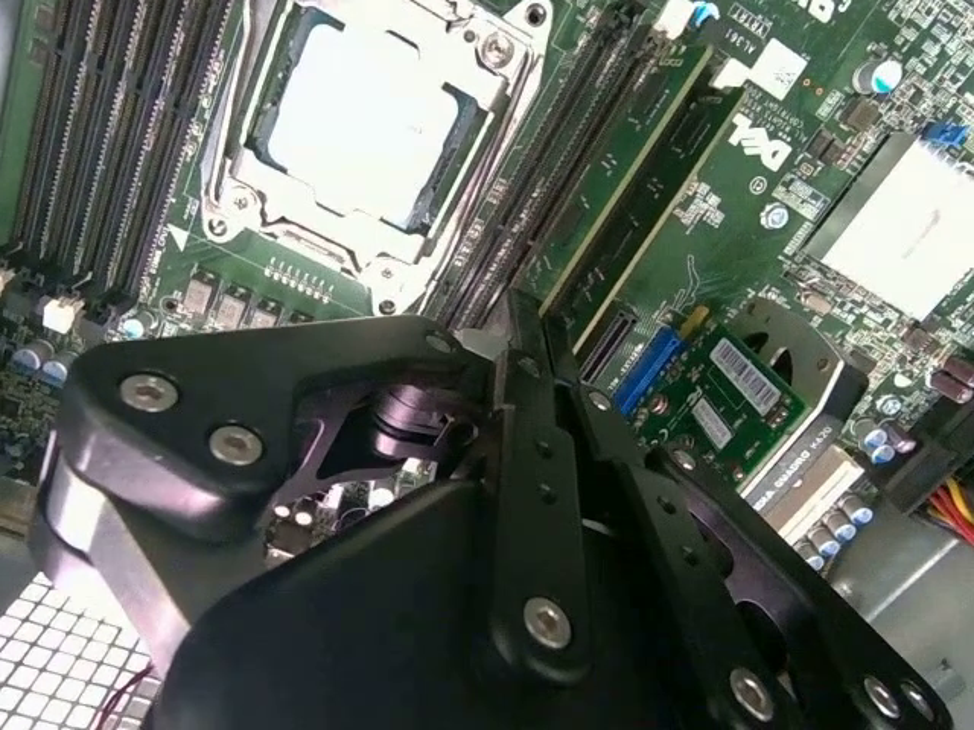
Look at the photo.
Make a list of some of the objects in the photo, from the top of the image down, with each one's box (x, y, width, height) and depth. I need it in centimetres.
- black memory slot: [119, 0, 114, 297]; 17.4 cm
- black memory slot: [52, 0, 86, 278]; 17.1 cm
- black memory slot: [93, 0, 99, 292]; 16.0 cm
- black memory slot: [15, 0, 81, 260]; 15.9 cm
- black memory slot: [438, 12, 191, 315]; 15.8 cm
- cylindrical capacitor: [852, 59, 50, 35]; 16.2 cm
- blue slot connector: [922, 123, 47, 25]; 17.0 cm
- blue slot connector: [615, 327, 70, 90]; 19.4 cm
- cylindrical capacitor: [11, 339, 44, 34]; 19.0 cm
- cylindrical capacitor: [41, 351, 37, 37]; 19.3 cm
- cylindrical capacitor: [944, 354, 30, 32]; 20.4 cm
- cylindrical capacitor: [927, 370, 47, 35]; 20.9 cm
- cylindrical capacitor: [852, 418, 35, 35]; 21.4 cm
- cylindrical capacitor: [883, 421, 35, 32]; 21.2 cm
- cylindrical capacitor: [866, 443, 30, 22]; 21.7 cm
- cylindrical capacitor: [840, 494, 34, 32]; 23.0 cm
- cylindrical capacitor: [823, 511, 34, 32]; 23.4 cm
- cylindrical capacitor: [807, 525, 35, 33]; 23.7 cm
- cylindrical capacitor: [794, 540, 31, 30]; 24.1 cm
- white metal grid: [0, 575, 158, 155]; 17.2 cm

